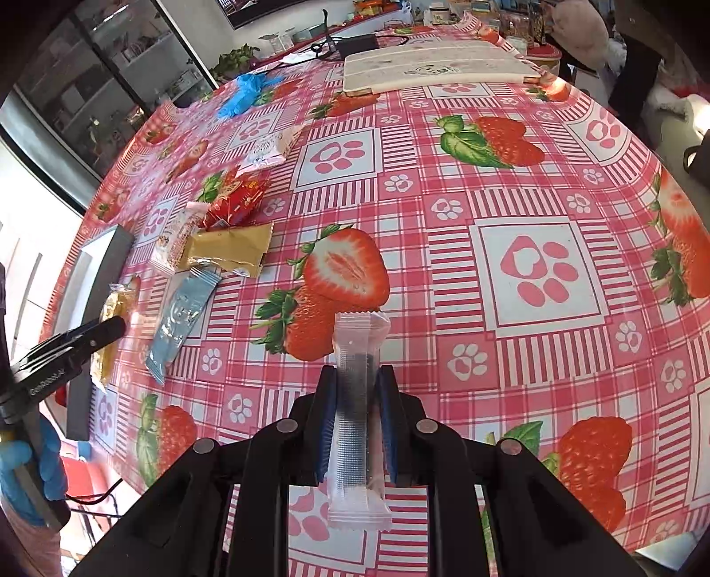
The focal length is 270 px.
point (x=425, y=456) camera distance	6.9 centimetres
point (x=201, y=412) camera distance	14.8 centimetres
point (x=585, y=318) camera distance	10.8 centimetres
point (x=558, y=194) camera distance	13.7 centimetres
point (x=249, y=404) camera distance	14.2 centimetres
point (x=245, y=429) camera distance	13.6 centimetres
